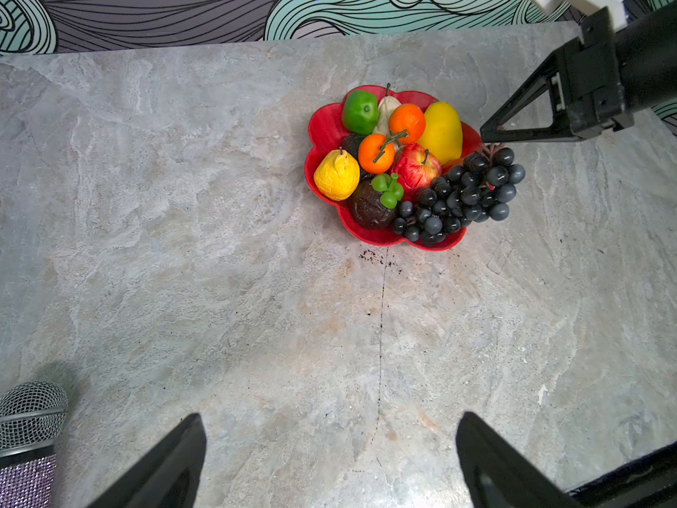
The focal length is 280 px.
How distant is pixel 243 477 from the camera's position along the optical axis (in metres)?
0.26

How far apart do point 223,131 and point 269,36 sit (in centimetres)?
24.2

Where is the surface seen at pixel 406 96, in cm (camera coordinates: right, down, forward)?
(10.0, -21.8, 43.2)

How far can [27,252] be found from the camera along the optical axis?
0.32 meters

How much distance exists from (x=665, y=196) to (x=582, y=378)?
36.3 centimetres

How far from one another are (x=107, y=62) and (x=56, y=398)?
466 mm

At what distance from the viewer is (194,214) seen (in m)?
0.36

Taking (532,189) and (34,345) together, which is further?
(532,189)

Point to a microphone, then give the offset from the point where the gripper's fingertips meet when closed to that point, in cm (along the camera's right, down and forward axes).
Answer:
[24,413], offset (-25.4, 6.9, 12.9)

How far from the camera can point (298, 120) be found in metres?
0.45

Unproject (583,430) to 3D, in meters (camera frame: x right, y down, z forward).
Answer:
(0.273, 0.184, 0.320)

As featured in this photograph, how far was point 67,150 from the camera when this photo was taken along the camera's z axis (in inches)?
14.83

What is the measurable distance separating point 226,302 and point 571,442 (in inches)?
16.13

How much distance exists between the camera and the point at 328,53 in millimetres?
522

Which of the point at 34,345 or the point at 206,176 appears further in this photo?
the point at 206,176

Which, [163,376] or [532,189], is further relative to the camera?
[532,189]

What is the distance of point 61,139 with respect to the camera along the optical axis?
1.256 ft

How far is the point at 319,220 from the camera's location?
38.4 cm
